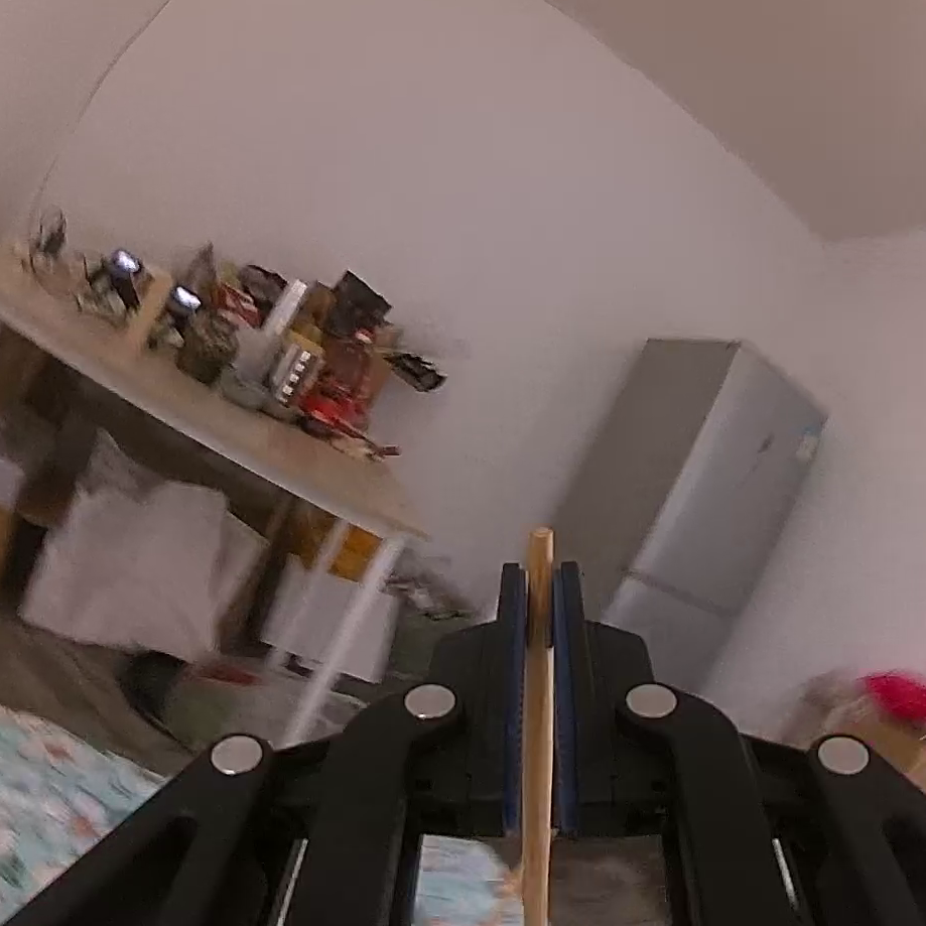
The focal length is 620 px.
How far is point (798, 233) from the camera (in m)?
2.93
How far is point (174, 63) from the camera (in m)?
1.78
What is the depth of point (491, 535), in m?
2.45
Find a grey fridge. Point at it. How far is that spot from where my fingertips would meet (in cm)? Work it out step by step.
Where the fingertips would meet: pixel (539, 592), depth: about 13.1 cm
Grey fridge: pixel (678, 501), depth: about 205.8 cm
Forward = object depth - fingertip depth = 205.8 - 13.1 = 192.7 cm
Right of the fingertips: about 46.9 cm
Down from the fingertips: about 20.3 cm
Distance = sqrt(forward^2 + right^2 + down^2) = sqrt(192.7^2 + 46.9^2 + 20.3^2) = 199.4 cm
